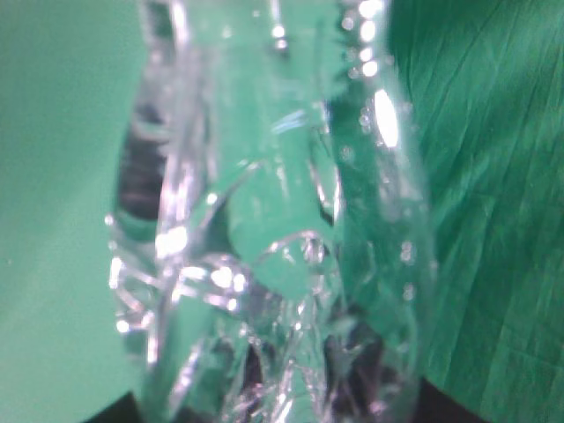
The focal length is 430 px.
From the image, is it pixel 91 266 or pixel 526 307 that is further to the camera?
pixel 526 307

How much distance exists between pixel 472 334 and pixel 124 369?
0.949ft

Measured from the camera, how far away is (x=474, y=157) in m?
0.395

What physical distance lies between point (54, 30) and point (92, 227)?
0.095 metres

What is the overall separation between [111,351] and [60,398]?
0.114 feet

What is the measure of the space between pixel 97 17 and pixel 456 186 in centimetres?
32.3

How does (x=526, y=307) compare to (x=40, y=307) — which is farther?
(x=526, y=307)

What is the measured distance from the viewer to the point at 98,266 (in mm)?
232

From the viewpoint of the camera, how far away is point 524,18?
38.8 cm

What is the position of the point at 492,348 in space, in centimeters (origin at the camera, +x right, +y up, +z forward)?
(18.0, -13.2, 37.8)

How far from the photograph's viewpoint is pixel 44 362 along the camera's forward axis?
214 mm

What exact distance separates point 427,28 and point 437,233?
196 millimetres

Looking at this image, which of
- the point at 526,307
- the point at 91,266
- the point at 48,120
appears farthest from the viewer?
the point at 526,307

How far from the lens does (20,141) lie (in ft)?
0.596

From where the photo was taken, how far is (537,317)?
0.367m

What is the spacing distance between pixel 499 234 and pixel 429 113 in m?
0.127

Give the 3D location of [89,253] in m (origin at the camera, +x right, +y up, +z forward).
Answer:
(-0.101, -0.030, 0.225)

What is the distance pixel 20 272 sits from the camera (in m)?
0.194

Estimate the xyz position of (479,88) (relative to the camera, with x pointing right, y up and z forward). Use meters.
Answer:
(0.179, 0.098, 0.397)

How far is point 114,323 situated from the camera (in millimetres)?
250

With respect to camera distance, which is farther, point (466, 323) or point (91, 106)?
point (466, 323)

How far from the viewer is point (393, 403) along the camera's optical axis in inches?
2.76

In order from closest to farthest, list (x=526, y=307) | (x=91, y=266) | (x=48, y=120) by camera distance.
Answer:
(x=48, y=120)
(x=91, y=266)
(x=526, y=307)
